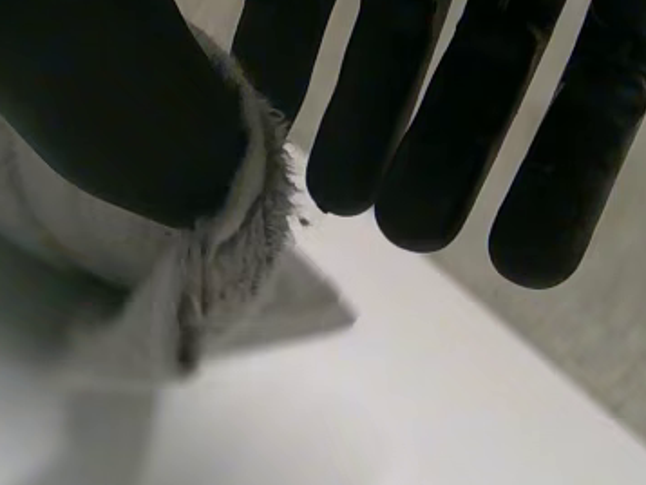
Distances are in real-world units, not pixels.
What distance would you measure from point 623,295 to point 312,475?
418 millimetres

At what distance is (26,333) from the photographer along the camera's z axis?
268mm

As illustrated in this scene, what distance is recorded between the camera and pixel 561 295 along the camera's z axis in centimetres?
64.4

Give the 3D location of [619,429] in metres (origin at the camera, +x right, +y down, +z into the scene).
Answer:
(0.263, 0.166, 0.626)

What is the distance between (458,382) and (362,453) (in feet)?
0.530

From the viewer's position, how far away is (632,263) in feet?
2.025

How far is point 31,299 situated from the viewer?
11.21 inches

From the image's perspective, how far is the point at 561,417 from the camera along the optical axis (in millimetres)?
561

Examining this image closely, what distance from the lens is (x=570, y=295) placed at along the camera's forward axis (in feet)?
2.100

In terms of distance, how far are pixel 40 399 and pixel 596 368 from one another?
53.0 cm

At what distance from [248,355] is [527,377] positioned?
1.049 ft

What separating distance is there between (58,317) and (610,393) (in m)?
0.523

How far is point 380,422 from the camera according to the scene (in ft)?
1.250

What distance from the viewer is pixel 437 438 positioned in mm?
404

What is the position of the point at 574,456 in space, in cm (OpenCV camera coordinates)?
(18.3, 15.6, 51.3)

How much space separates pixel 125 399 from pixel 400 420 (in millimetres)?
176

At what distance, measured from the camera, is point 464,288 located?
0.665m

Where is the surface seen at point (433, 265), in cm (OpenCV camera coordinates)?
(10.3, 2.2, 66.6)
